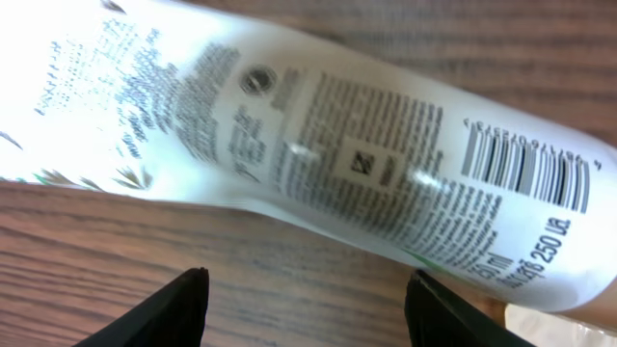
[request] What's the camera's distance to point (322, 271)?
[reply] 12.3 cm or so.
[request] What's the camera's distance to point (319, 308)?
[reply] 12.6 cm or so.
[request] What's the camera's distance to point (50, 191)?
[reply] 12.2 cm or so.
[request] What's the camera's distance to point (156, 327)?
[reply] 6.5 cm or so.
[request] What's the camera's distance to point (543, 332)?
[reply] 11.2 cm or so.
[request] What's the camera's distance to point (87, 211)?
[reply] 12.3 cm or so.
